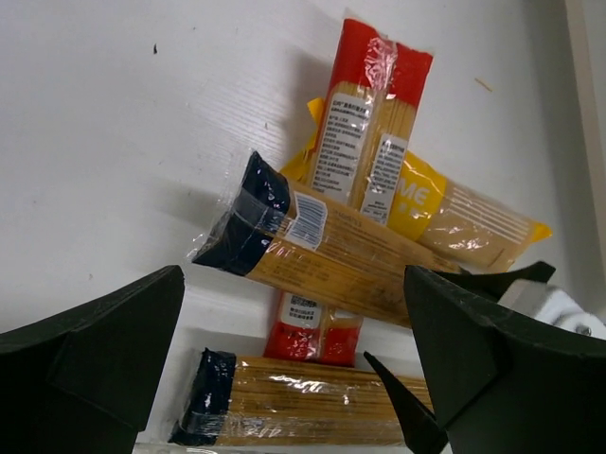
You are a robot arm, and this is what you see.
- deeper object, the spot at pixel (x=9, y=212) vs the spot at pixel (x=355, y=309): The spot at pixel (x=355, y=309)
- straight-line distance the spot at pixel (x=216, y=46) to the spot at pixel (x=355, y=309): 243 mm
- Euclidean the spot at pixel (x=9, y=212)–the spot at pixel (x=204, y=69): 173 mm
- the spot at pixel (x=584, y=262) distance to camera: 512 mm
